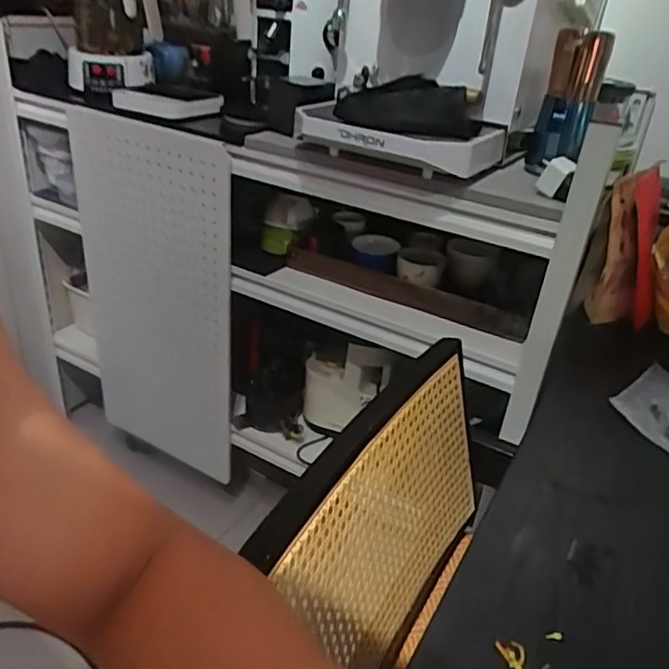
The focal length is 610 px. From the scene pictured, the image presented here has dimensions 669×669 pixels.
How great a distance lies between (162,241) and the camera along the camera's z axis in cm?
117.3

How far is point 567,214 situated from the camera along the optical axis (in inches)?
30.53

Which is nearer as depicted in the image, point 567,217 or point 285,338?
point 567,217

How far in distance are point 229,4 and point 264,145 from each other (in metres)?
0.489

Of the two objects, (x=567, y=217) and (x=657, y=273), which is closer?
(x=567, y=217)

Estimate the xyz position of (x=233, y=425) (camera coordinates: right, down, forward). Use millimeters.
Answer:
(-220, 199, 1329)

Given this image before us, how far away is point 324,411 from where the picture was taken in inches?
50.65

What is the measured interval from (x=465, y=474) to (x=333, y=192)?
46.7cm

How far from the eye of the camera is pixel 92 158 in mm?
1176

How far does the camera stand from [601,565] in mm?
523

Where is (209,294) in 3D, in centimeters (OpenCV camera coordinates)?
(-24.3, -7.7, 118.1)

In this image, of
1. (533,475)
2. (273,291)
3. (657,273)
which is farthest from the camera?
(273,291)

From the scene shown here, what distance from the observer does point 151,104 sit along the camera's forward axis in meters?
1.130

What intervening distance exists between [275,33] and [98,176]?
1.426 ft

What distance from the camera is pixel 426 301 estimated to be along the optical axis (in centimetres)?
103.1

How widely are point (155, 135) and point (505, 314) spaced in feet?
2.214

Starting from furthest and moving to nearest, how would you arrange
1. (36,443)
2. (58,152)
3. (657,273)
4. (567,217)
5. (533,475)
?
(58,152) > (657,273) > (567,217) > (533,475) > (36,443)

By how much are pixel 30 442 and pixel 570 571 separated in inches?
17.45

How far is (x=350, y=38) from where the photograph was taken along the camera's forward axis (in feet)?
3.296

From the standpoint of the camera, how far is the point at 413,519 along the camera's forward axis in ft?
2.181

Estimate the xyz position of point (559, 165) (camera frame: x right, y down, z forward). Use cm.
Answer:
(29.3, -22.0, 78.9)

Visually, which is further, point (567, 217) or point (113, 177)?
point (113, 177)

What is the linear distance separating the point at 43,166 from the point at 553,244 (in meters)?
1.092
